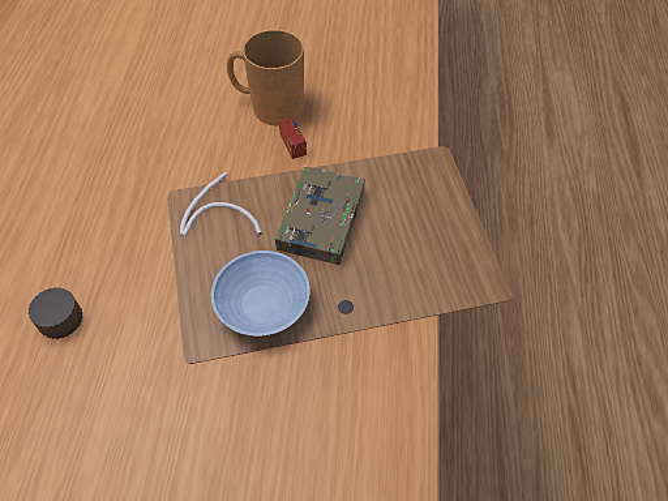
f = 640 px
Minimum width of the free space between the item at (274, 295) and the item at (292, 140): 18.6 centimeters
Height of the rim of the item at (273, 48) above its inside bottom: 10.4 centimeters
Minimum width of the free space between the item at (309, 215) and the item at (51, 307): 25.4 centimeters
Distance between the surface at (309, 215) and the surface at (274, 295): 11.8 centimeters
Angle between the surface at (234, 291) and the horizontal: 35°
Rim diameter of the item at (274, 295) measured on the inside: 11.3 centimeters
